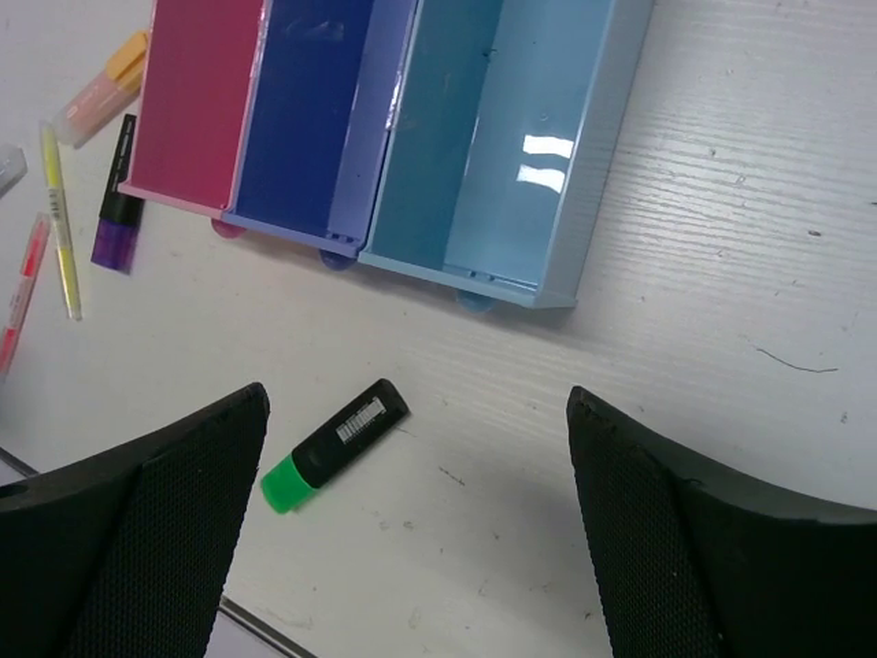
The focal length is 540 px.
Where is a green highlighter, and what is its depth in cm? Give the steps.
Location: (376, 411)
Endpoints: (318, 429), (349, 465)
Size in pixels = sqrt((349 - 318)^2 + (465 - 429)^2) = 48 px
Real size: about 2.6 cm
Depth = focal length * real size / size in pixels = 540 * 2.6 / 48 = 29.2 cm
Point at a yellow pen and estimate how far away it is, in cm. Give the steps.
Location: (47, 136)
Endpoints: (45, 122), (75, 318)
Size in pixels = sqrt((75 - 45)^2 + (318 - 122)^2) = 198 px
Real size: about 15.5 cm
Depth = focal length * real size / size in pixels = 540 * 15.5 / 198 = 42.3 cm
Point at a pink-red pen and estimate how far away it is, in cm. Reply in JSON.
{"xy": [37, 240], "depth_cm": 42.3}
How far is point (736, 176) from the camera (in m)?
0.221
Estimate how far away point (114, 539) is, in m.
0.079
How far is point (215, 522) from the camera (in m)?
0.115
